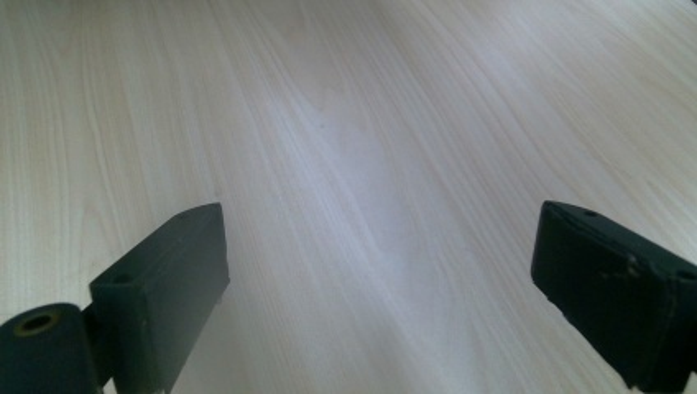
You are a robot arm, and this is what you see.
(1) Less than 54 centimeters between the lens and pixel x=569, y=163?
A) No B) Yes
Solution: B
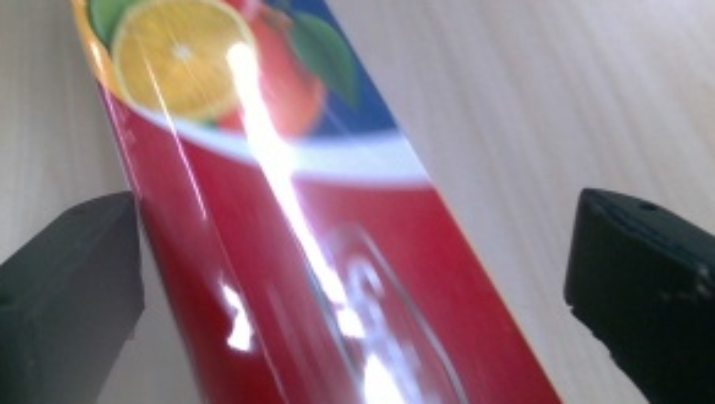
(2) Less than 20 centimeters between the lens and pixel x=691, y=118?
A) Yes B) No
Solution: B
